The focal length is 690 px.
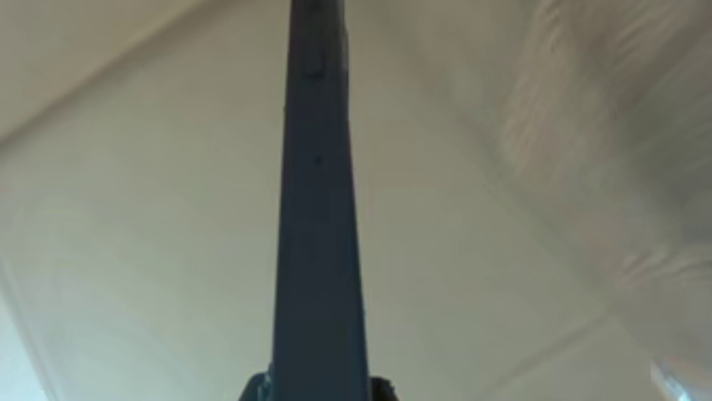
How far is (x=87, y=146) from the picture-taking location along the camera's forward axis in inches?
36.98

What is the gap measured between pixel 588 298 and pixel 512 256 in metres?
0.099

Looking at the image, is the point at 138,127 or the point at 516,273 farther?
the point at 138,127

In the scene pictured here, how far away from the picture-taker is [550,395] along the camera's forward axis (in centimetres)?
81.3

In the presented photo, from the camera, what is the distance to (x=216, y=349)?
0.881 meters

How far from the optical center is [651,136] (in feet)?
1.207

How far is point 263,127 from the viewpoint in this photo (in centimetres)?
89.9

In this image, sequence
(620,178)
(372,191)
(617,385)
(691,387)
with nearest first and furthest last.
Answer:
(620,178)
(691,387)
(617,385)
(372,191)

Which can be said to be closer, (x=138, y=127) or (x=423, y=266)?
(x=423, y=266)

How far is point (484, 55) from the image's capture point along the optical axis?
1.890ft

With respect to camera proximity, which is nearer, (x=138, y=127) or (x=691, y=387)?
(x=691, y=387)

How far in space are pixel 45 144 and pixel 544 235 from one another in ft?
2.251

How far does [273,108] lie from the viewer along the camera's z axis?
90.0 cm

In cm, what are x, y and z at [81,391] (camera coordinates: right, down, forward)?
(-36.0, 25.0, 90.3)

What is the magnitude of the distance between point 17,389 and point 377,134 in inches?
23.23

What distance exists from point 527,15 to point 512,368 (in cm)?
52.2

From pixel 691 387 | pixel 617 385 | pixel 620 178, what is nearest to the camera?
pixel 620 178

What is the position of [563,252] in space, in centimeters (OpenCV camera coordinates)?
(24.7, 6.1, 83.0)

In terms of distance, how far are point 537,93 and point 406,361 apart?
44.3 centimetres

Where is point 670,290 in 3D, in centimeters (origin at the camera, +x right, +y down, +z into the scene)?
(24.6, 6.9, 54.4)

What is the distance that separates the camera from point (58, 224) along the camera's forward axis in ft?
3.069

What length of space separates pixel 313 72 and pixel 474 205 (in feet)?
2.543

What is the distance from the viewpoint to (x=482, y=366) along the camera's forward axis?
0.833 metres
